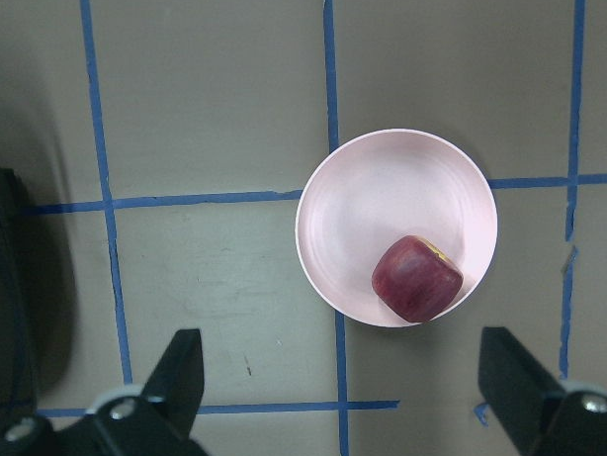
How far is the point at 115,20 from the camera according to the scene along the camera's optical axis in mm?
452

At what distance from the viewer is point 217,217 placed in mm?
480

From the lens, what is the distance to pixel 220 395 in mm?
512

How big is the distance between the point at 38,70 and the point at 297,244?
31.2 centimetres

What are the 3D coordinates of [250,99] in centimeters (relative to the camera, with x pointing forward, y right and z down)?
(46.0, -5.2, -12.8)

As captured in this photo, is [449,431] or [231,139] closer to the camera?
[231,139]

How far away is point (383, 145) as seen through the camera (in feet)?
1.461

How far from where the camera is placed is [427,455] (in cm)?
51.6

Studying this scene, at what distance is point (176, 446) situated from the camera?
0.261 feet

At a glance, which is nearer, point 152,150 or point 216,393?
point 152,150

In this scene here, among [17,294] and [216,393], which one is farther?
[216,393]

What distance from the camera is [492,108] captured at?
17.83 inches

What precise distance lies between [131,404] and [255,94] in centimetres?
39.7

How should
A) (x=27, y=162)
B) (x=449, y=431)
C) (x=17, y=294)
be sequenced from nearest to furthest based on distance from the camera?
(x=17, y=294), (x=27, y=162), (x=449, y=431)

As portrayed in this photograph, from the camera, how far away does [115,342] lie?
50.6 cm

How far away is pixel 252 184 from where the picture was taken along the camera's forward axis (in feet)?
1.553

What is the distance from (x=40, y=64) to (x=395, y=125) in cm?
35.9

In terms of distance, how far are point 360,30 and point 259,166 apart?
164mm

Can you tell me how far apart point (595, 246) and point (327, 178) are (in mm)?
285

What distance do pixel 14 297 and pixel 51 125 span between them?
174mm

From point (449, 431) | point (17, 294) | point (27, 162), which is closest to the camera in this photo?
point (17, 294)

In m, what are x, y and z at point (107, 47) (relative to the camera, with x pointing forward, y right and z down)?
(0.457, -0.193, -0.177)

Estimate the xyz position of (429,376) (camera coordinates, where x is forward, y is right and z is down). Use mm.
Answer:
(500, 137, 161)
